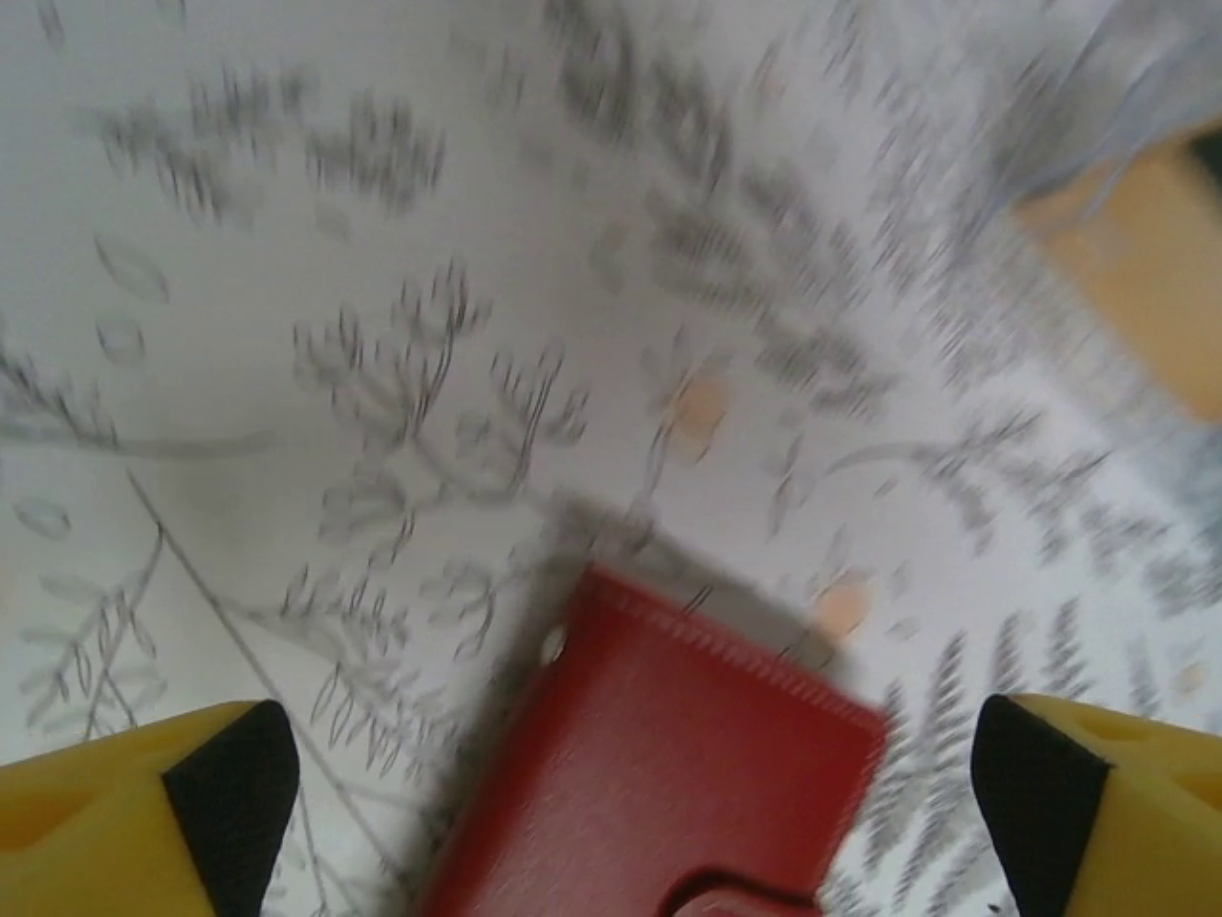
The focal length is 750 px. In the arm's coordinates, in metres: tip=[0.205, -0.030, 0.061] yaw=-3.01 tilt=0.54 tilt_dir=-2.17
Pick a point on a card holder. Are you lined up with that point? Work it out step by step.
Card holder: pixel (659, 765)
Where the gripper would land: (542, 639)
Error right in the image ≈ 0.019 m
Error up in the image ≈ -0.025 m
Image right, in the arm's axes = (cos(yaw), sin(yaw)) = (cos(-3.01), sin(-3.01)) = (-0.991, -0.131)
Image up, in the arm's axes = (-sin(yaw), cos(yaw)) = (0.131, -0.991)
Move = error right × image right + error up × image up = 0.019 × (-0.991, -0.131) + (-0.025) × (0.131, -0.991) = (-0.022, 0.022) m
Target = tip + move = (0.205, -0.030) + (-0.022, 0.022) = (0.183, -0.008) m
Length of the move = √((-0.022)² + 0.022²) = 0.031 m
Lined up (within 0.02 m)? 0.031 ≥ 0.02, so no
